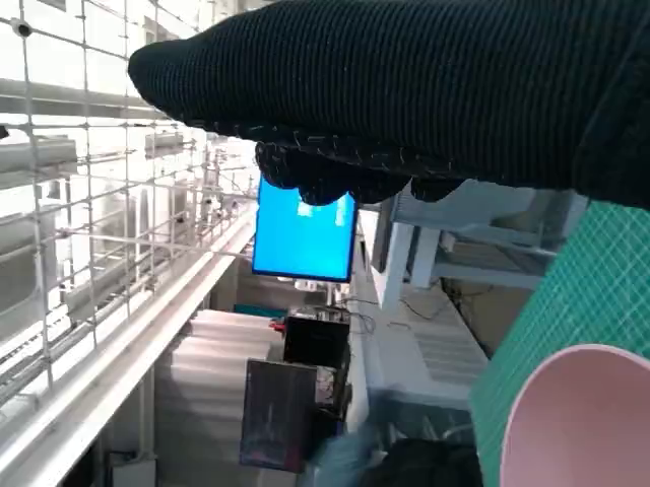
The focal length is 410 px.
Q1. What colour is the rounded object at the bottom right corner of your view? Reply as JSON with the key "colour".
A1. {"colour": "pink"}

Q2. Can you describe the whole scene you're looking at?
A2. The view is turned on its side and shows an indoor workspace, with a bright blue screen near the middle and a white grid-like structure along the left. A dark, ribbed object reaches across the top, and a green patterned surface with a rounded pink object on it is at the lower right. Dark equipment and pale surfaces are further back, and something near the bottom is blurred.

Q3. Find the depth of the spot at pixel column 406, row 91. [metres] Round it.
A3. 0.06

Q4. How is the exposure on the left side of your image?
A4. Very bright and overexposed

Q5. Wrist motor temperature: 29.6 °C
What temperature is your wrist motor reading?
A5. My wrist motor is reading 29.6 °C.

